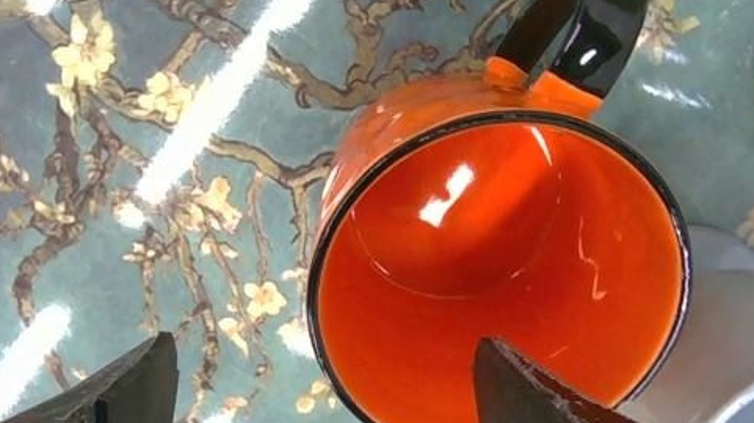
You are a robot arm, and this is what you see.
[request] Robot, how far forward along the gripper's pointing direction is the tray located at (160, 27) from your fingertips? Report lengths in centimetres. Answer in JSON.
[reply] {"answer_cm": 11.5}
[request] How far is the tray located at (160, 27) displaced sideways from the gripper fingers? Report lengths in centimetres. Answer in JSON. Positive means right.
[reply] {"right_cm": -5.4}
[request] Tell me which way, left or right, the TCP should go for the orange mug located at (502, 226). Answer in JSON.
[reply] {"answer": "right"}
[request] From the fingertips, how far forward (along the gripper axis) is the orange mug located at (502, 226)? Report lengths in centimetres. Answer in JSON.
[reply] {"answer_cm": 7.8}
